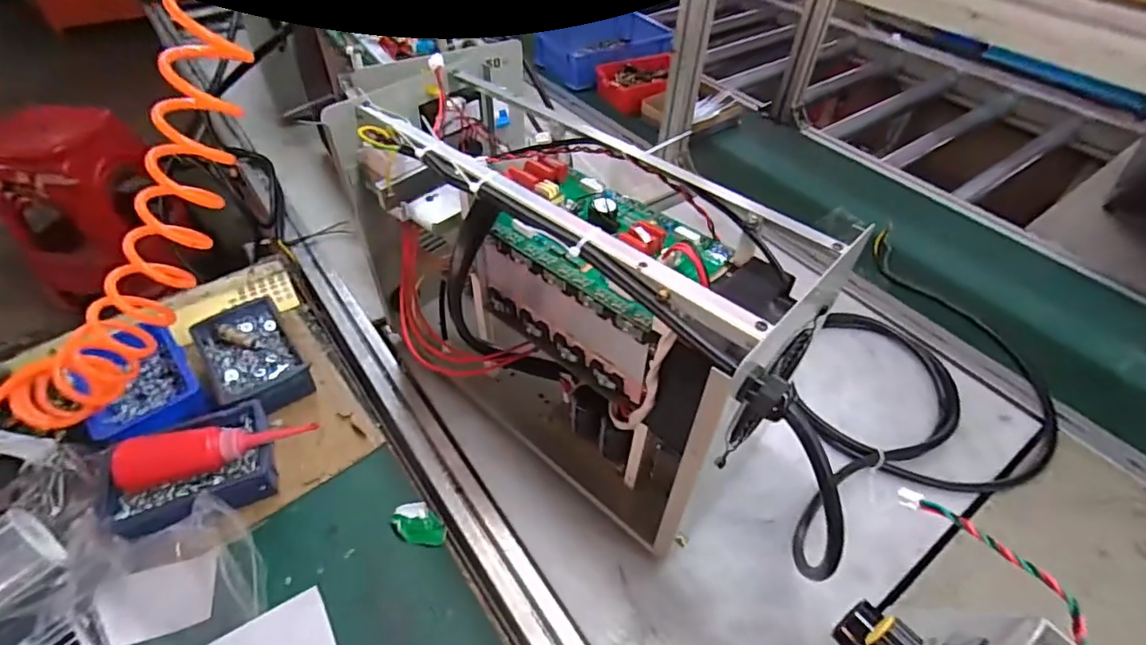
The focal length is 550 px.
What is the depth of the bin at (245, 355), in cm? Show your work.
Opposite edges: (227, 308), (275, 412)
True span ≈ 13.3 cm
Span in the image = √((275 − 227)² + (412 − 308)²) = 115 px
Depth = focal length × true span ÷ span in the image = 550 × 13.3 ÷ 115 = 63.6 cm
